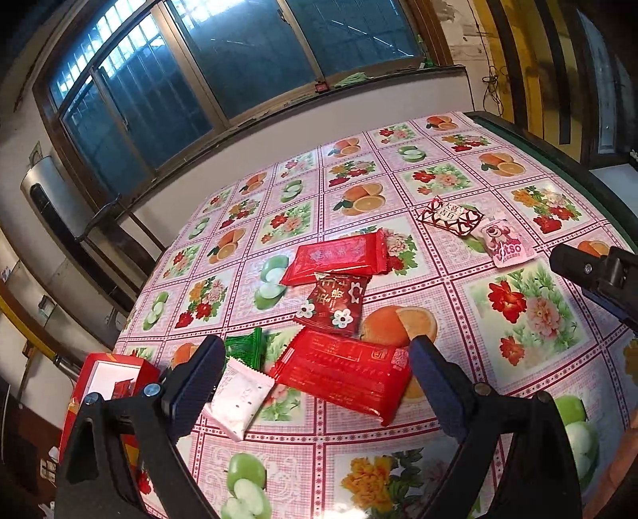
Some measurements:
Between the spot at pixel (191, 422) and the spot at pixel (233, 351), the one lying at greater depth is the spot at pixel (233, 351).
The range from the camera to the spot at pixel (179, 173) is 122.3 cm.
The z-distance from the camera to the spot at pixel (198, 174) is 123.3 cm.
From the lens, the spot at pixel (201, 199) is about 133.4 cm away.
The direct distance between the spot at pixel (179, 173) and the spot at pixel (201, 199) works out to 21.8 cm.
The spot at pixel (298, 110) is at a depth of 102.0 cm.
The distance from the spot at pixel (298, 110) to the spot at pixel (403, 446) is 127.3 cm.
